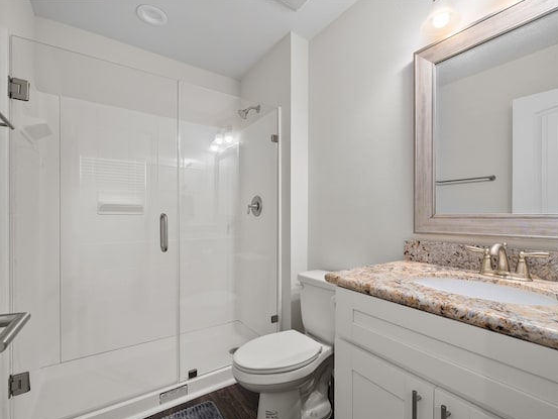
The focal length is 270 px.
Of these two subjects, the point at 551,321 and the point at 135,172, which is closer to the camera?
the point at 551,321

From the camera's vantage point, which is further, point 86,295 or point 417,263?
point 86,295

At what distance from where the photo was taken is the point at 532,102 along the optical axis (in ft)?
3.28

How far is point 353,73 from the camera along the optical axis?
169 cm

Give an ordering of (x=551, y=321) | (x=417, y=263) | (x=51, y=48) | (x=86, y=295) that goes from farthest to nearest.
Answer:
(x=86, y=295)
(x=51, y=48)
(x=417, y=263)
(x=551, y=321)

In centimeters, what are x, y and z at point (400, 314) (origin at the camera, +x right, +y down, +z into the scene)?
(37, 32, 81)

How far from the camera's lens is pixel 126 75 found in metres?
1.89

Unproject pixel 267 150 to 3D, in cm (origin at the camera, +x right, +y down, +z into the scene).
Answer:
(-8, -46, 212)

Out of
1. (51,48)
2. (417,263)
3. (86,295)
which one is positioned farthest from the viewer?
(86,295)

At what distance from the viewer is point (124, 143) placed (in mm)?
2063

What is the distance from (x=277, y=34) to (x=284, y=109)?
1.78 feet

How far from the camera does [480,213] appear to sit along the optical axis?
112cm

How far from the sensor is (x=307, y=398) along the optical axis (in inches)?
56.4

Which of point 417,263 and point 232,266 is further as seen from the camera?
point 232,266

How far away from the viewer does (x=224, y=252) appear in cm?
220

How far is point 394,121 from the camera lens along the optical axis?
4.78 feet

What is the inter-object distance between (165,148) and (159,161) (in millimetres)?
102

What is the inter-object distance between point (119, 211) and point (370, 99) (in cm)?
191

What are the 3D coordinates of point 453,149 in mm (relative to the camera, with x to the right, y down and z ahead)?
(809, -275, 1222)

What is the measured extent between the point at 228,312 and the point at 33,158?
161 centimetres

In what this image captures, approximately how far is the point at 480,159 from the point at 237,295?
1864 millimetres

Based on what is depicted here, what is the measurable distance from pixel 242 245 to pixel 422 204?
137cm

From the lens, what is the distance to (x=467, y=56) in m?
1.18
